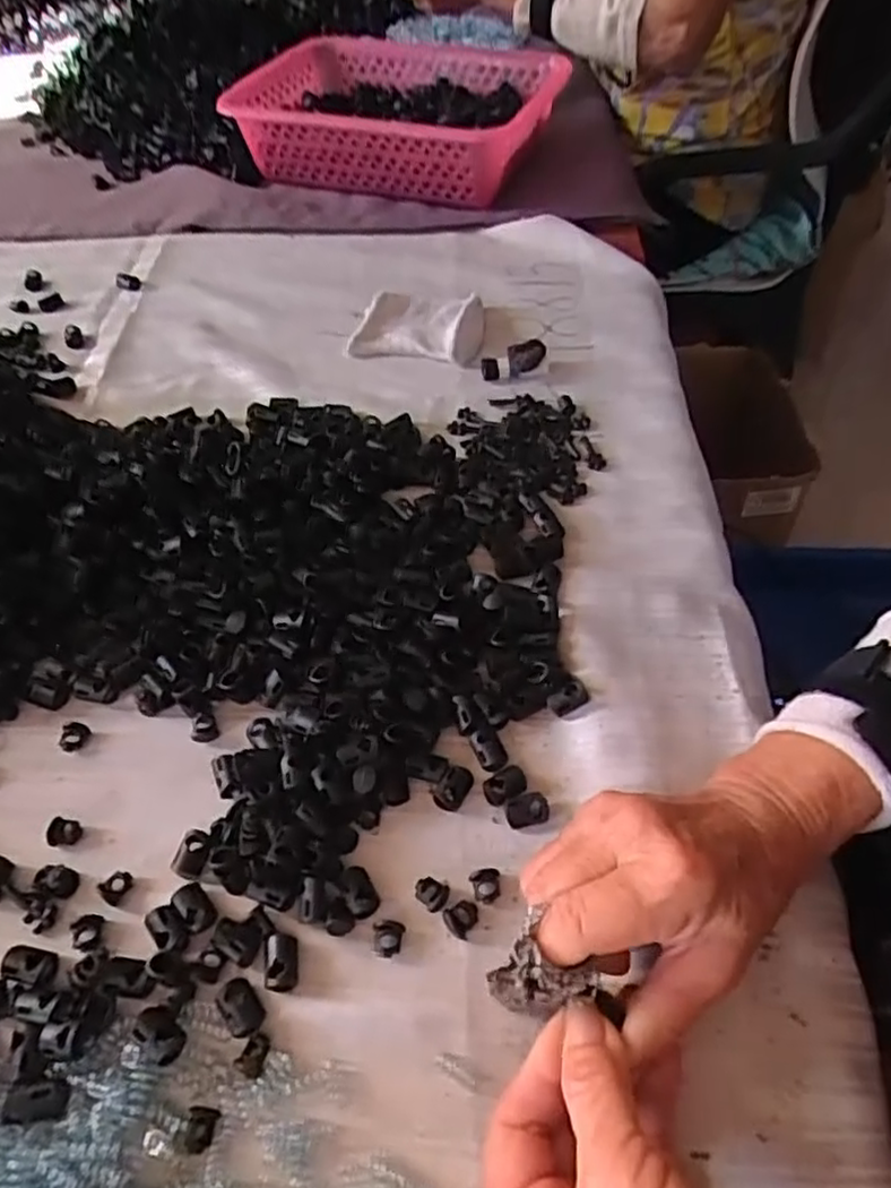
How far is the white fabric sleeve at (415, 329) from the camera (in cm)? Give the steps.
Opposite edges: (350, 335), (482, 346)
True span ~ 9.5 cm
Span in the image = sqrt((482 - 350)**2 + (346 - 335)**2) = 132 px
Focal length ~ 740 px
Distance from the camera = focal length * true span / span in the image = 740 * 9.5 / 132 = 53.3 cm
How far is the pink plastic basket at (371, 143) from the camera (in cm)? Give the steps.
Opposite edges: (216, 103), (543, 125)
True span ~ 27.2 cm
Span in the image = sqrt((543 - 216)**2 + (125 - 103)**2) = 328 px
Distance from the camera = focal length * true span / span in the image = 740 * 27.2 / 328 = 61.4 cm
